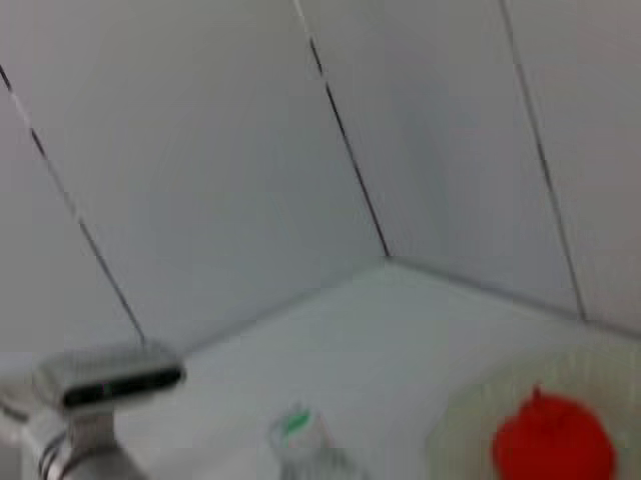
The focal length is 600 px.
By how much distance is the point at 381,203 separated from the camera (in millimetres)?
935

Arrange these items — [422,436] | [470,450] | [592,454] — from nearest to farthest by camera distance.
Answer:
[592,454]
[470,450]
[422,436]

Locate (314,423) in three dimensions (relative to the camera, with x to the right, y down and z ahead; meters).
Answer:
(-0.007, 0.098, 0.328)

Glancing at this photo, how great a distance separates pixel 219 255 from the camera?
0.891 metres

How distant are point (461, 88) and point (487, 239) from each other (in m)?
0.189

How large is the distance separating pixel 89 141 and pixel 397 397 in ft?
1.661

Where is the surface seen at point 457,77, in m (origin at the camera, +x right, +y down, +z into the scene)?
(0.137, -0.174, 0.645)

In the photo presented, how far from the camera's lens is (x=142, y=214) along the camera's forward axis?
2.740ft

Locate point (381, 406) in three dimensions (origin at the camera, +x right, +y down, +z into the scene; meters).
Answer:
(0.055, 0.168, 0.619)

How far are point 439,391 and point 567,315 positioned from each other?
17.4 cm

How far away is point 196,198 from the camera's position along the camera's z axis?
2.825ft

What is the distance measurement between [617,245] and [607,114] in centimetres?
12.7

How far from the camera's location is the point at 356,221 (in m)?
0.969

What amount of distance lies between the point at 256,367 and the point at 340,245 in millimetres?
265

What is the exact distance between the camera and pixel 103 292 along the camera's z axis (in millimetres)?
834

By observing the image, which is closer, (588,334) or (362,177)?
(588,334)

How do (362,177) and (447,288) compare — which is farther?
(362,177)

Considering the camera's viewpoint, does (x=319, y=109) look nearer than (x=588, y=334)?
No

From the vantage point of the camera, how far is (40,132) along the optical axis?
76.8cm

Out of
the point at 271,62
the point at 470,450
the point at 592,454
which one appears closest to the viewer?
the point at 592,454

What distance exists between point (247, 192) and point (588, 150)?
49.4cm

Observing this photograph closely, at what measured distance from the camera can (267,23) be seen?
0.857 metres

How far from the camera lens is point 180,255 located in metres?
0.868
